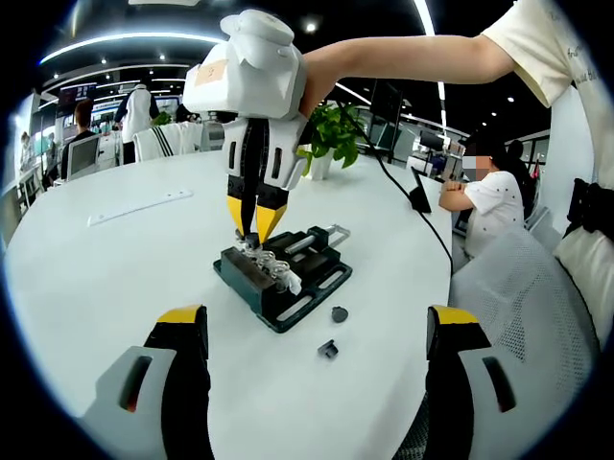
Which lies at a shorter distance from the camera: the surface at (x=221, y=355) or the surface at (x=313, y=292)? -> surface at (x=221, y=355)
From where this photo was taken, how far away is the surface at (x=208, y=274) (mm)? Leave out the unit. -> 235
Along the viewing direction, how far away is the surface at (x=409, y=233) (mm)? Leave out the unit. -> 455
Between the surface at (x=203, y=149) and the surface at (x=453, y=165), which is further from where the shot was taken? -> surface at (x=453, y=165)
